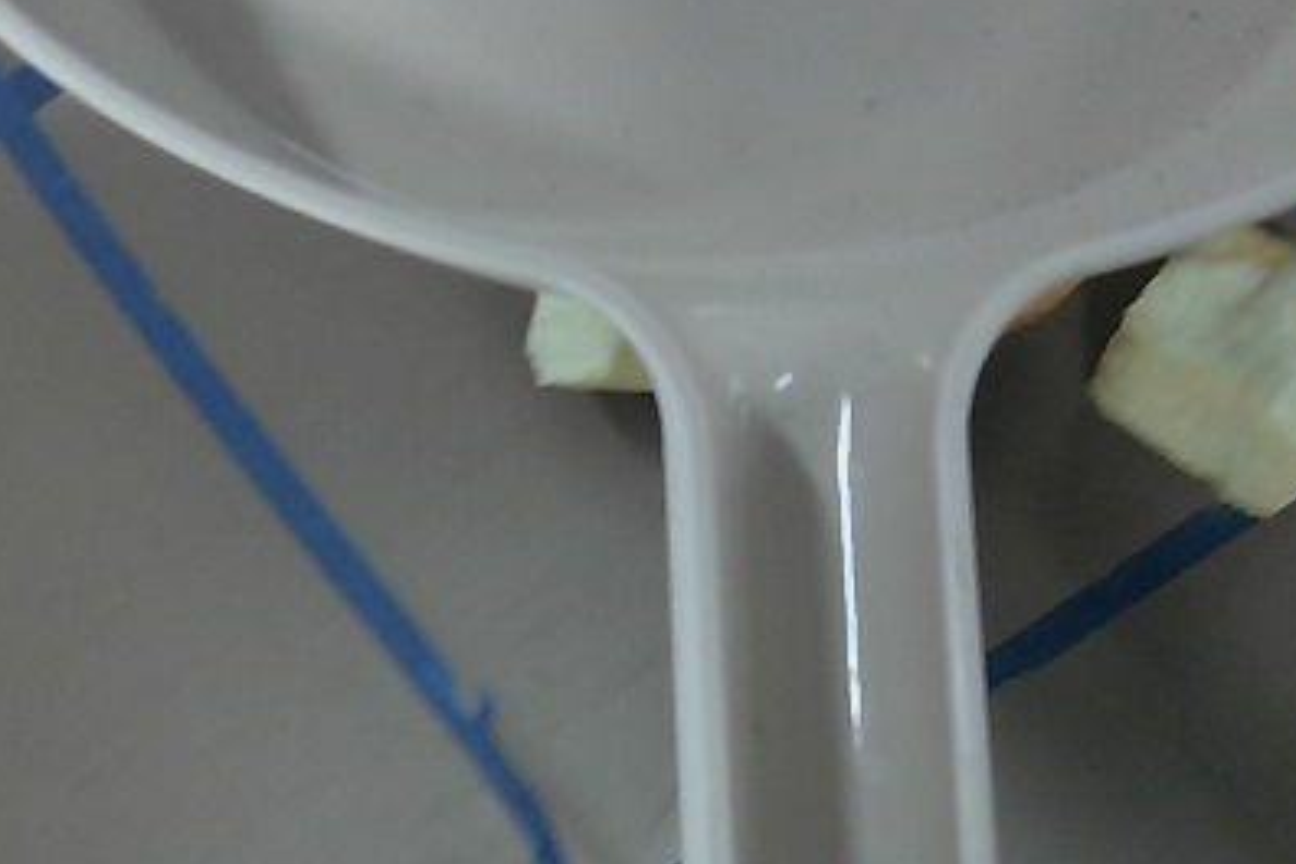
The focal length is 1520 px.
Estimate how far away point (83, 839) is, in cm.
36.7
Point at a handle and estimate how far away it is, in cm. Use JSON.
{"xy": [832, 721], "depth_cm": 14.6}
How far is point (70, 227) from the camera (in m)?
0.349
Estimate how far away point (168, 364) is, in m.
0.353
